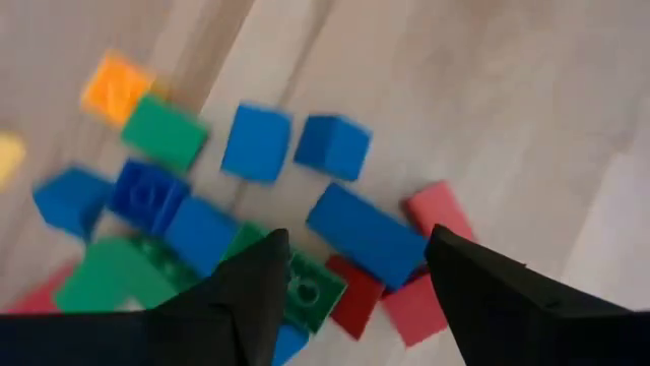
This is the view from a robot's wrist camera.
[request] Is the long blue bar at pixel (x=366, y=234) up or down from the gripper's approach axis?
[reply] Down
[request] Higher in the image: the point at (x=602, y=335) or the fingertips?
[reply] The fingertips
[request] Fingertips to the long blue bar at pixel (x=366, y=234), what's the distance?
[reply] 6.7 cm
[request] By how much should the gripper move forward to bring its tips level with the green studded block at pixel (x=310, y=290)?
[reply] 4.1 cm
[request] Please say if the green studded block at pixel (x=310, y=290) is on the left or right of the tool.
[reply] Left
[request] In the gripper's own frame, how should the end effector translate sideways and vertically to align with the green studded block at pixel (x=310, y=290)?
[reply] Left 1.8 cm, down 5.3 cm
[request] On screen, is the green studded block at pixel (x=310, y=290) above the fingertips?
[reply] No
